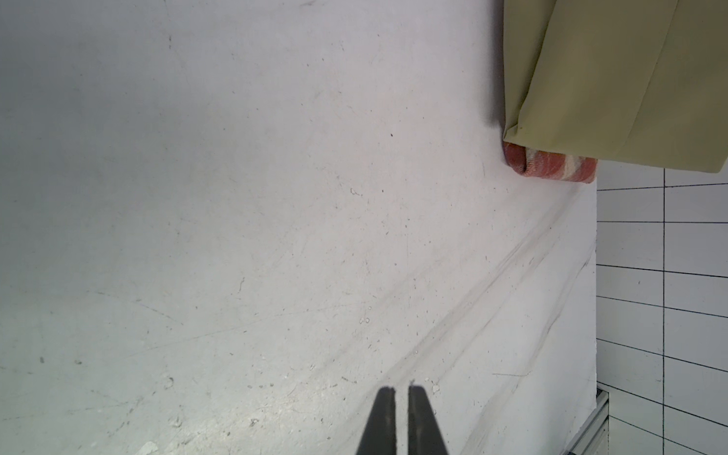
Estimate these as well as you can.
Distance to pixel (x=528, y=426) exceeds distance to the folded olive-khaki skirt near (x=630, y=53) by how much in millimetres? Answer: 144 millimeters
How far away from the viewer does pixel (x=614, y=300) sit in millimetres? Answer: 617 millimeters
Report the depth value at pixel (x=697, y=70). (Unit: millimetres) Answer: 269 millimeters
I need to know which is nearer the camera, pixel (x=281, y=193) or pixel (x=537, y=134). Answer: pixel (x=281, y=193)
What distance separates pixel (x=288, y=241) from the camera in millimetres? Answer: 201 millimeters
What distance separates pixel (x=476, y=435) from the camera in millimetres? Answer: 340 millimeters
